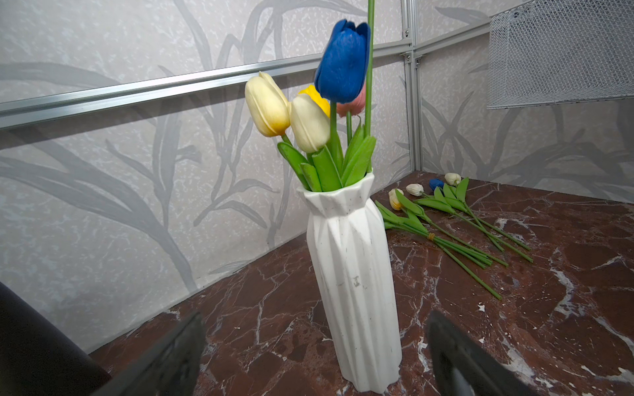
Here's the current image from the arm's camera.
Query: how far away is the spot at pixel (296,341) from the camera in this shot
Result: 13.4 in
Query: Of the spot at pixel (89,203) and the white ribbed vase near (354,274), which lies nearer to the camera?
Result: The white ribbed vase near (354,274)
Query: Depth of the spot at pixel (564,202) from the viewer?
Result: 18.8 in
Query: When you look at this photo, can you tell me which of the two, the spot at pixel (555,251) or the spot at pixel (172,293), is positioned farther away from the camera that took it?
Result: The spot at pixel (172,293)
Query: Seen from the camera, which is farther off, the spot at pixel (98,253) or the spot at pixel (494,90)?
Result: The spot at pixel (494,90)
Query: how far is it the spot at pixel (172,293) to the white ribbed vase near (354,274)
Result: 19.6 in
